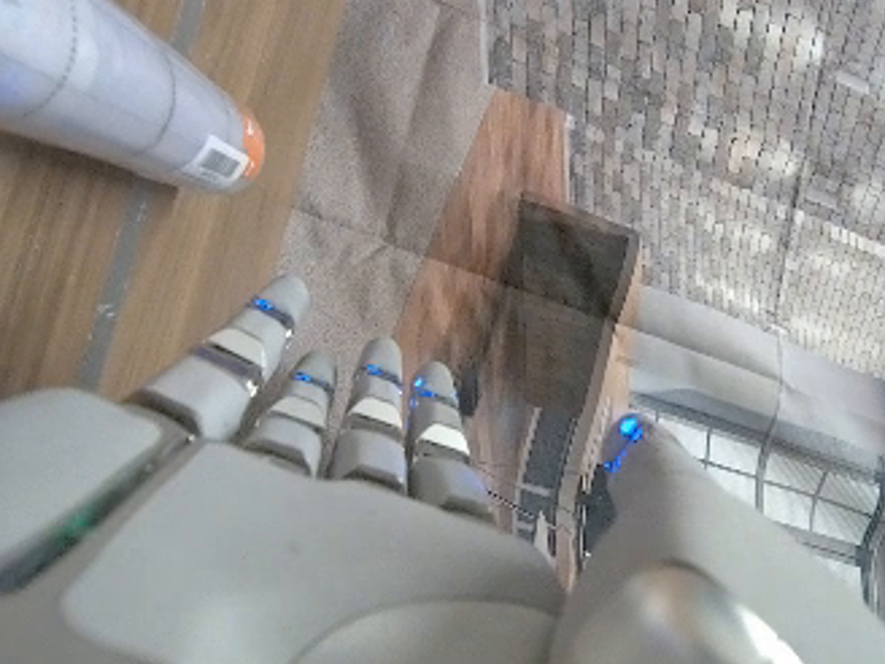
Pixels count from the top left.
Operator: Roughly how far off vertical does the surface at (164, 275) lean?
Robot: 90 deg
